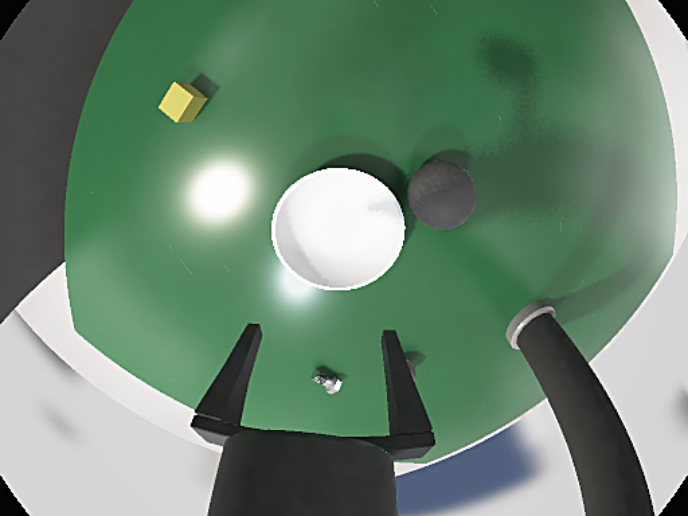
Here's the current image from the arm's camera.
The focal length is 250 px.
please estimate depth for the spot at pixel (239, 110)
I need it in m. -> 0.18 m.
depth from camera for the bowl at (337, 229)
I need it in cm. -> 23 cm.
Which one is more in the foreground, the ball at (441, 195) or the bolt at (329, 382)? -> The ball.
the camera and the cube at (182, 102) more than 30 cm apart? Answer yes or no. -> No.
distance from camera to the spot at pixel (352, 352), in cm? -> 32 cm.
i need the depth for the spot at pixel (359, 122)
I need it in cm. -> 19 cm.
